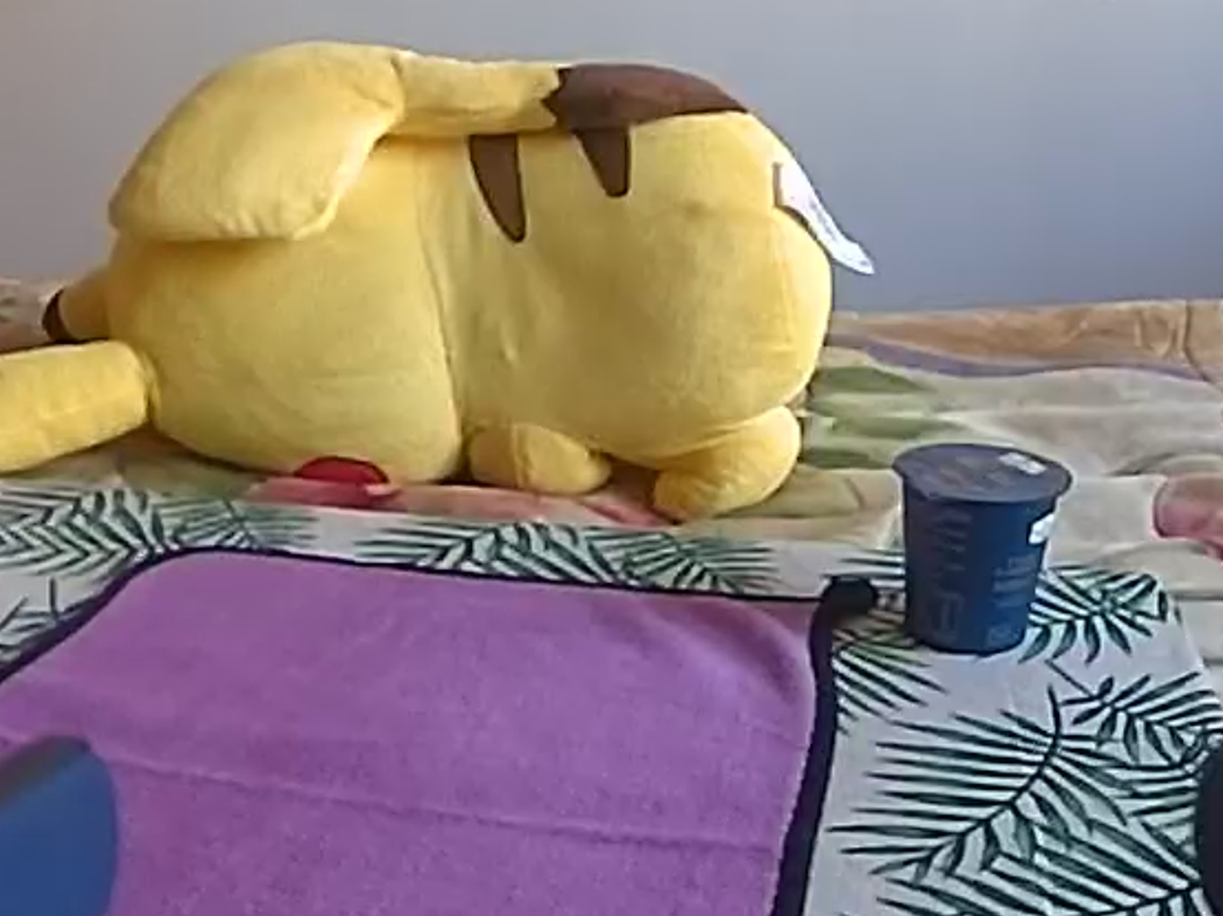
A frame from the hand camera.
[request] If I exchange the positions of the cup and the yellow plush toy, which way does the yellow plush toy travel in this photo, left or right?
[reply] Right
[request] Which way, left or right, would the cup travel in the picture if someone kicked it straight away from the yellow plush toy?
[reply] Right
